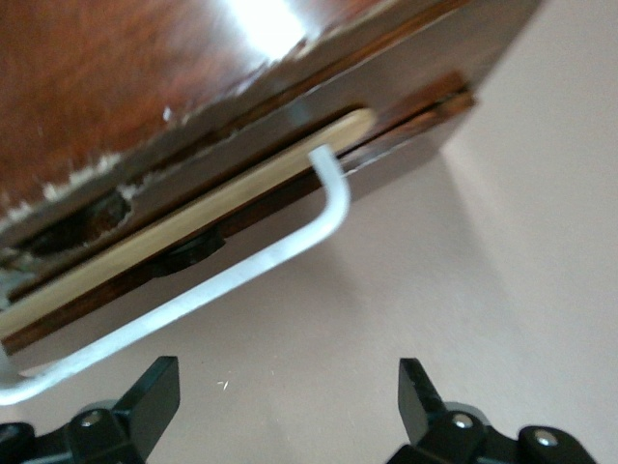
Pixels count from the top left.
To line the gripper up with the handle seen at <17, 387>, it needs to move 10 centimetres to the left.
